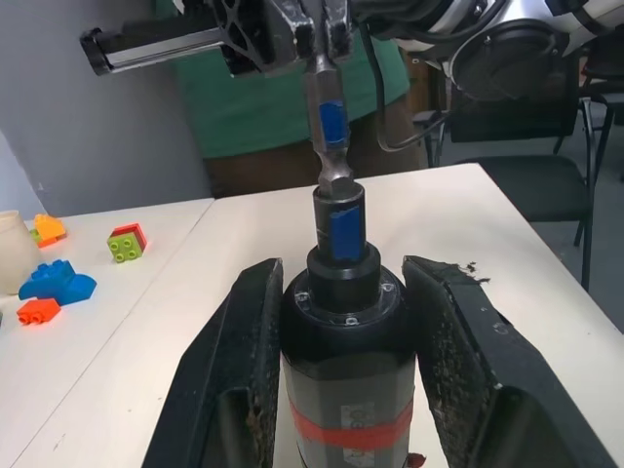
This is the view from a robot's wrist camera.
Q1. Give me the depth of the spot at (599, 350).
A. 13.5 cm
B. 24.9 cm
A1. B. 24.9 cm

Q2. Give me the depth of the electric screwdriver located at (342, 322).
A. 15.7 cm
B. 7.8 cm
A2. B. 7.8 cm

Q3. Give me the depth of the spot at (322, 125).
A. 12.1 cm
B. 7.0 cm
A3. B. 7.0 cm

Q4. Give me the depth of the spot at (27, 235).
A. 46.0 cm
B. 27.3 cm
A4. A. 46.0 cm

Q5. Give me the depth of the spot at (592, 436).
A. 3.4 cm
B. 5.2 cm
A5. B. 5.2 cm

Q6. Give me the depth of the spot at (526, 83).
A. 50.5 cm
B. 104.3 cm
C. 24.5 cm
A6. C. 24.5 cm

